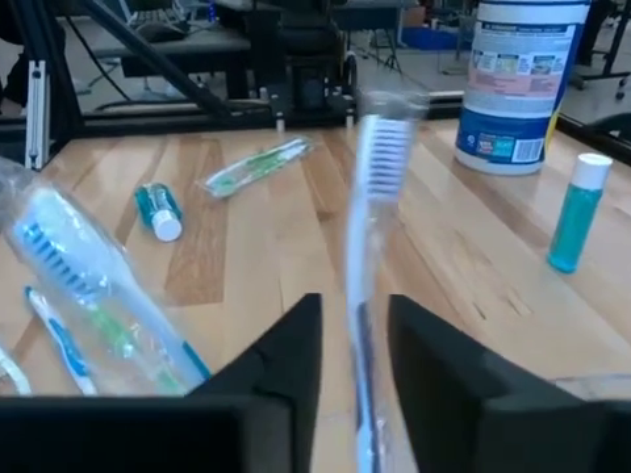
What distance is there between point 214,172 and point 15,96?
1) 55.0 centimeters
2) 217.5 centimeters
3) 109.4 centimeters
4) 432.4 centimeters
3)

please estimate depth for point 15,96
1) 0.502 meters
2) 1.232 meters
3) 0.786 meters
2)

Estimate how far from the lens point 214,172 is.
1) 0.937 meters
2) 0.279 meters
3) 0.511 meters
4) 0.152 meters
3)

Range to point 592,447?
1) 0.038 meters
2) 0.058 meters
1)

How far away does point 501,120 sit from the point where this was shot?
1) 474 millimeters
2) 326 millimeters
1)

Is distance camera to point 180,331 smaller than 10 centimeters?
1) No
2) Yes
1)

